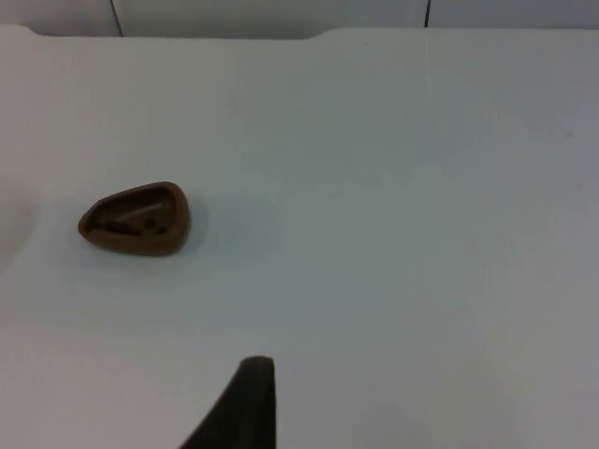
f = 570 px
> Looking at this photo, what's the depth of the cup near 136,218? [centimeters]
50.8 centimeters, roughly.
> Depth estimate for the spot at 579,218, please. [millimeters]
504 millimeters, roughly.
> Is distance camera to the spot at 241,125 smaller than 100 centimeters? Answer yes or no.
Yes.
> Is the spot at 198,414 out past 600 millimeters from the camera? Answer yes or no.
No.
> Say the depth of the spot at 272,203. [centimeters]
Depth: 53.0 centimeters.
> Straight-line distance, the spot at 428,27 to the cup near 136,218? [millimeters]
Approximately 446 millimeters.
